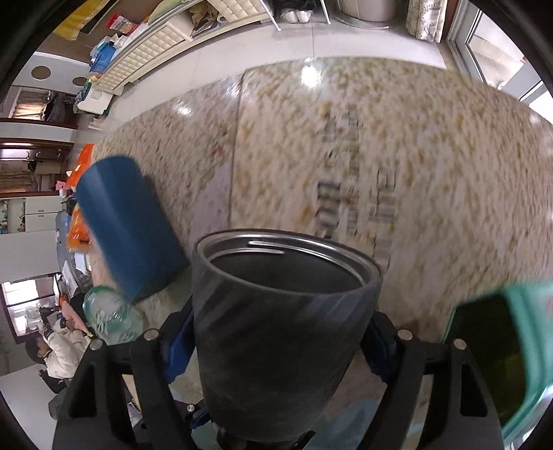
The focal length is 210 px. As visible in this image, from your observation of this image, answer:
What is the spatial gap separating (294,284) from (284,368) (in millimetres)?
60

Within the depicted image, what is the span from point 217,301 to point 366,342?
73mm

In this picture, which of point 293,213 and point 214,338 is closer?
point 214,338

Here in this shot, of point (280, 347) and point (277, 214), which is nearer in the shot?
point (280, 347)

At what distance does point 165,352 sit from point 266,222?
0.386ft

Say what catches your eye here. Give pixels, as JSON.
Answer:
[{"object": "green container", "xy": [501, 357]}]

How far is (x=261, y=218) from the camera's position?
165 millimetres

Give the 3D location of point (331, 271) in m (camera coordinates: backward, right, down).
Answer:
(-0.115, 0.030, 0.020)

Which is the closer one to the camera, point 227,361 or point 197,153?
point 227,361

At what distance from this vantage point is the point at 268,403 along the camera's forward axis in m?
0.07

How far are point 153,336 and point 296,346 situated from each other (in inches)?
2.46

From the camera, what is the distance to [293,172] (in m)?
0.15

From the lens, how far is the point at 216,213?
18.7cm

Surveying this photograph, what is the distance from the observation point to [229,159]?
177 millimetres

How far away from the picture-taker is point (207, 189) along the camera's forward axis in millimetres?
188

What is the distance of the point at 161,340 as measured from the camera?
73 millimetres

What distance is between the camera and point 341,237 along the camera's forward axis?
0.470 ft

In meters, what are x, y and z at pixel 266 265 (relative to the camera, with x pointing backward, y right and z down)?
(-0.118, -0.006, 0.017)
